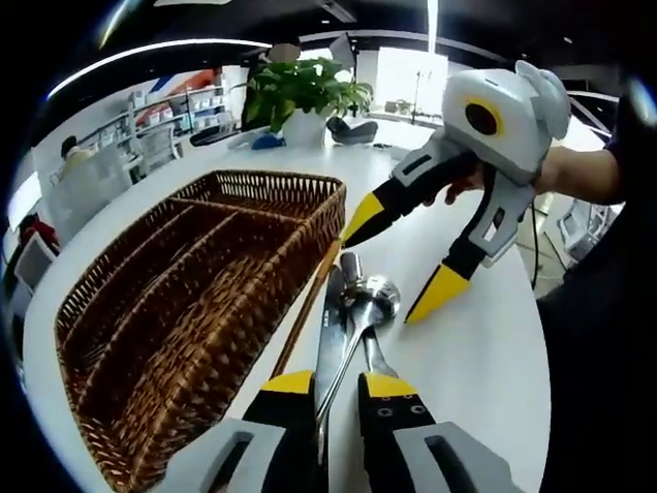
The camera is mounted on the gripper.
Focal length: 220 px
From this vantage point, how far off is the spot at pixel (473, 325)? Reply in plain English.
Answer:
Roughly 14.7 centimeters.
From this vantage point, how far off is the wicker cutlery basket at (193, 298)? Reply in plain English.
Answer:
Roughly 16.5 centimeters.
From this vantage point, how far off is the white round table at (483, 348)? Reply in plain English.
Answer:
Roughly 12.8 centimeters.
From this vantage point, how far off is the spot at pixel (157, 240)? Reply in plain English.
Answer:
Roughly 19.0 centimeters.
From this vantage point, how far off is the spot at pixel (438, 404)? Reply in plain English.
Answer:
Roughly 10.1 centimeters.
